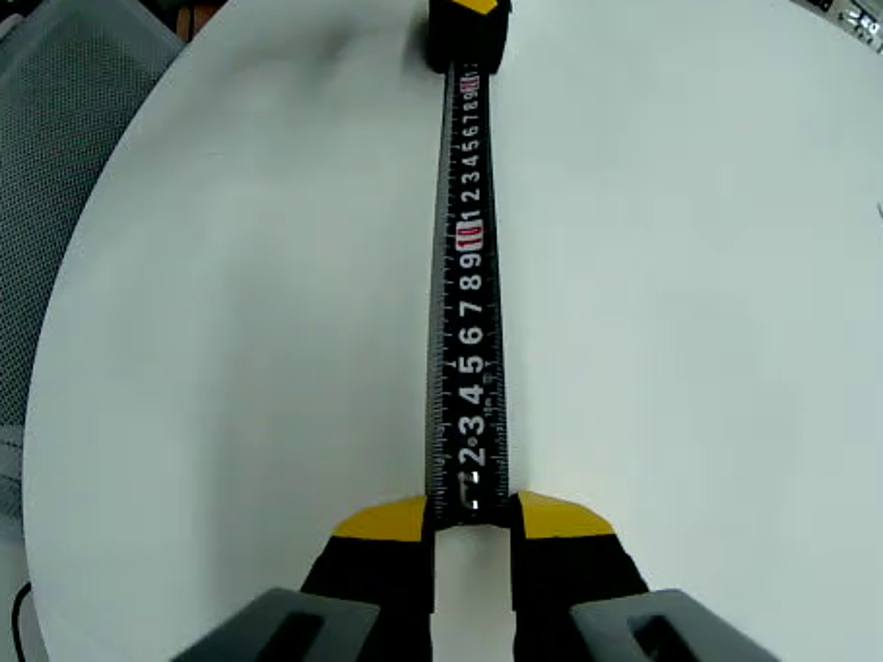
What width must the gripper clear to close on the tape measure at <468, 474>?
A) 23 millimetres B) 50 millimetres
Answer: A
